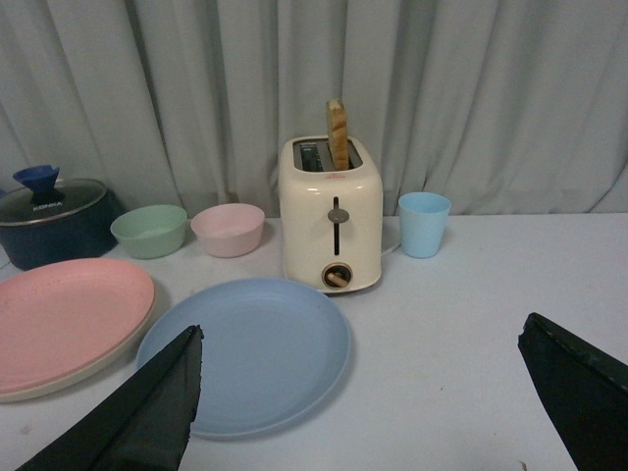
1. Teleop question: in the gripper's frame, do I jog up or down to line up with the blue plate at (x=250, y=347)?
down
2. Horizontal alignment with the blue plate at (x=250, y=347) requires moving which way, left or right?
left
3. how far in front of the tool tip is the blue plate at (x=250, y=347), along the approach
~24.7 cm
